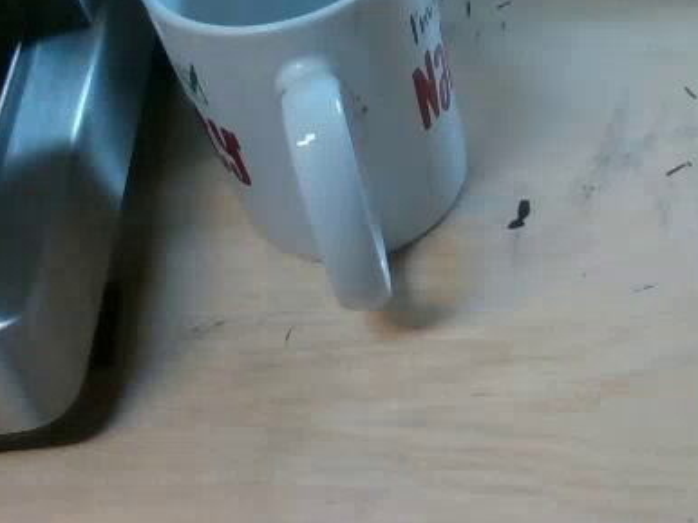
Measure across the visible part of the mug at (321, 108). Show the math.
Physical size ≈ 7.7 cm
Opposite edges: (206, 132), (451, 83)
Size in the image = √((451 - 206)² + (132 - 83)²) = 250 px
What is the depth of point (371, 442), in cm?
32.9
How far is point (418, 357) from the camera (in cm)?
34.5
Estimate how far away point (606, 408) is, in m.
0.326
